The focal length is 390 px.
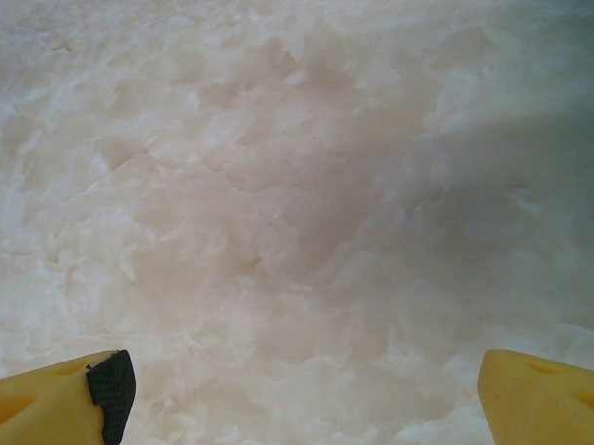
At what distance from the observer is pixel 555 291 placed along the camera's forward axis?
16.8 cm

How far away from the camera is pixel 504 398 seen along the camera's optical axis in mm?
82

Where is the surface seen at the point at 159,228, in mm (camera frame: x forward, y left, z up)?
(253, 89, -4)

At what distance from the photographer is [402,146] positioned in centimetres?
21.8

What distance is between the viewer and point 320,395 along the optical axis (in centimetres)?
18.4

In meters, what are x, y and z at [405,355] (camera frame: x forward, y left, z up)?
(0.179, -0.051, -0.062)

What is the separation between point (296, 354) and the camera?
0.640ft

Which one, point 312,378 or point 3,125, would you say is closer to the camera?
point 312,378

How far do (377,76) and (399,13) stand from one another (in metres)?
0.051

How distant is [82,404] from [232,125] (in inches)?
8.44

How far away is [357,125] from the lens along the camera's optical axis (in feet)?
0.762

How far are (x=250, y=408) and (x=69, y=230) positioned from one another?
18.6 cm

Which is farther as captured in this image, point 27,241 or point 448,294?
point 27,241

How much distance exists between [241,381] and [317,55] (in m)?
0.210

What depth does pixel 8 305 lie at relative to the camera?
272 millimetres

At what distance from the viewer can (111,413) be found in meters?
0.086

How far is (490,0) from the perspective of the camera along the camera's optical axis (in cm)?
23.4

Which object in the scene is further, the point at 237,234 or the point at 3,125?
the point at 3,125

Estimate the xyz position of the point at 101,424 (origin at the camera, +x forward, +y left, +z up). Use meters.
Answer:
(0.082, 0.041, -0.043)

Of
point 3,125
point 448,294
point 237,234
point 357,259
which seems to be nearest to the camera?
point 448,294

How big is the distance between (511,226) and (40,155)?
34.8 centimetres

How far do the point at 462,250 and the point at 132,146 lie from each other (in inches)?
9.36

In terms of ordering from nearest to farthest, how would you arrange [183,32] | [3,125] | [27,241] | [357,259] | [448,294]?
[448,294], [357,259], [27,241], [183,32], [3,125]
